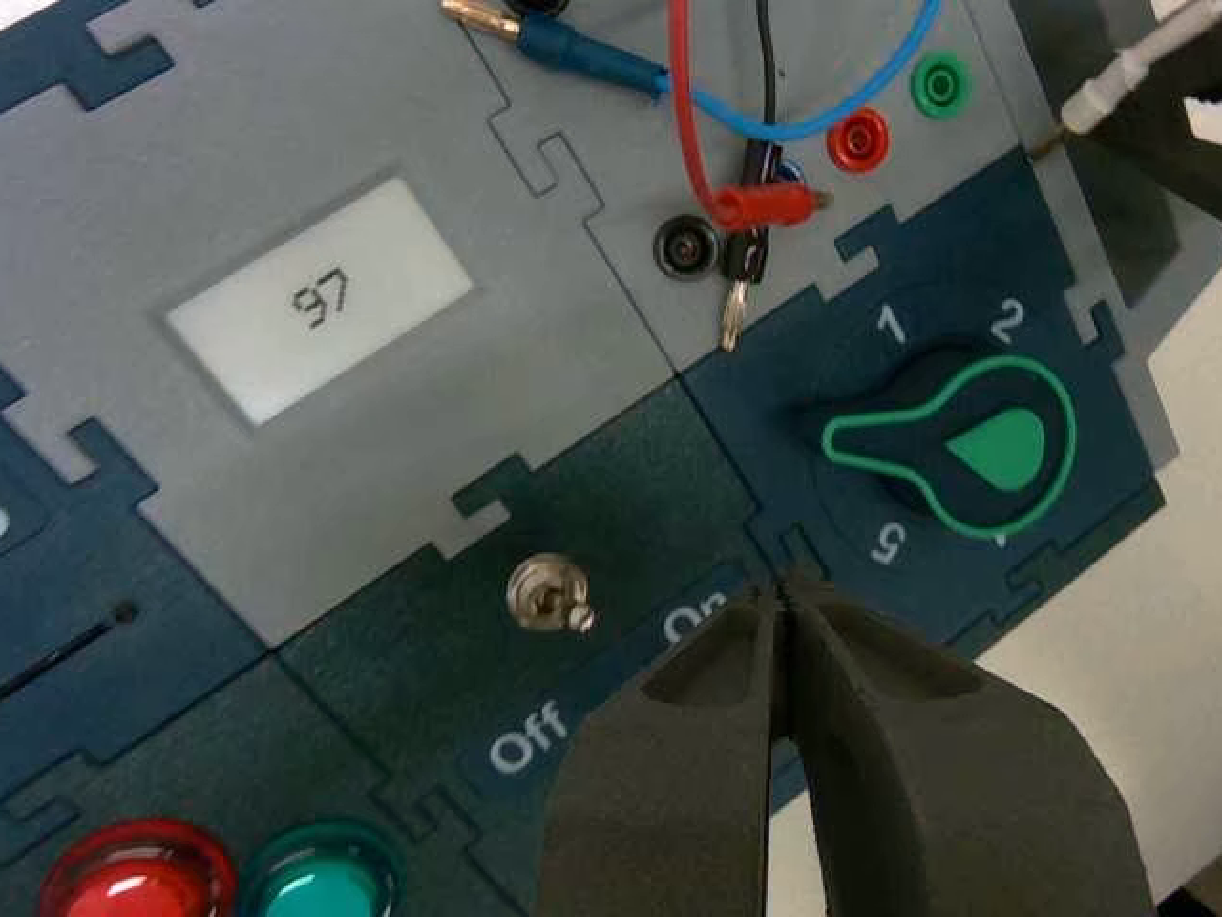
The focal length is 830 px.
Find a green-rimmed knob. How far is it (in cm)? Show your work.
Pixel: (961, 444)
Opposite edges: (889, 386), (1066, 485)
Span in the image = √((1066 − 889)² + (485 − 386)²) = 203 px
True span ≈ 4.9 cm
Depth = focal length × true span / span in the image = 830 × 4.9 / 203 = 20.0 cm
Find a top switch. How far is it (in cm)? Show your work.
Pixel: (548, 595)
Opposite edges: (507, 590), (589, 594)
Span in the image = √((589 − 507)² + (594 − 590)²) = 82 px
True span ≈ 1.8 cm
Depth = focal length × true span / span in the image = 830 × 1.8 / 82 = 18.2 cm
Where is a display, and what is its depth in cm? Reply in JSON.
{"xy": [319, 302], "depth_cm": 15.7}
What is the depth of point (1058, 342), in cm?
21.2
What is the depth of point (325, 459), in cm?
16.3
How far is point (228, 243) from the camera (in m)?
0.150
